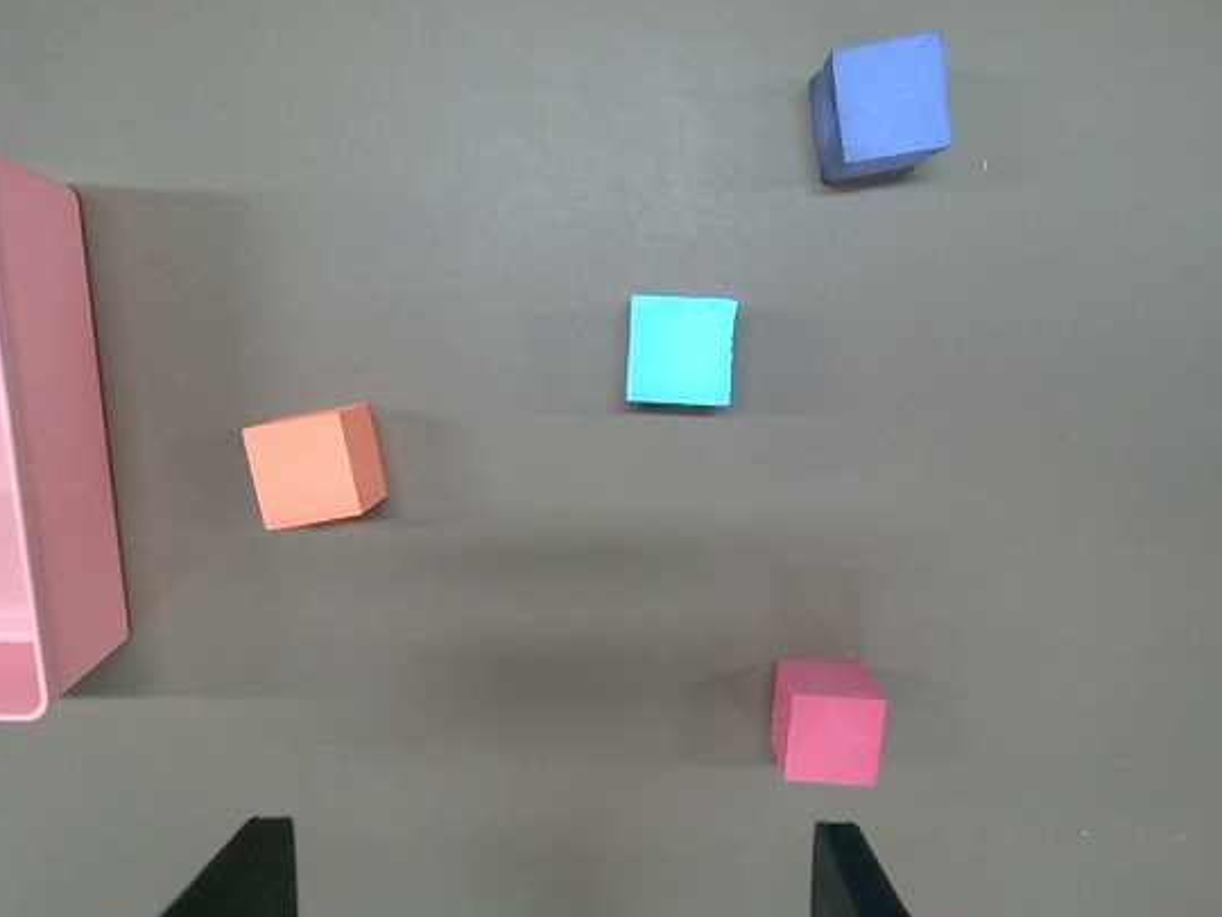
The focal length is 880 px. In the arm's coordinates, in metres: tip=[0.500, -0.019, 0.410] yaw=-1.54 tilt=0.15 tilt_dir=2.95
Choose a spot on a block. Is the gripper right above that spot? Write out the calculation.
Block: at (881, 93)
Where the gripper would land: (618, 460)
Offset right in the picture ≈ 0.145 m
Offset up in the picture ≈ 0.205 m
Picture right, in the arm's axes = (cos(yaw), sin(yaw)) = (cos(-1.54), sin(-1.54)) = (0.031, -1.000)
Picture up, in the arm's axes = (-sin(yaw), cos(yaw)) = (1.000, 0.031)
Move = offset right · picture right + offset up · picture up = 0.145 · (0.031, -1.000) + 0.205 · (1.000, 0.031) = (0.209, -0.139) m
New position = tip + move = (0.500, -0.019) + (0.209, -0.139) = (0.709, -0.158) m
Length of the move = √(0.209² + (-0.139)²) = 0.251 m
Lined up (within 0.02 m)? 0.251 ≥ 0.02, so no
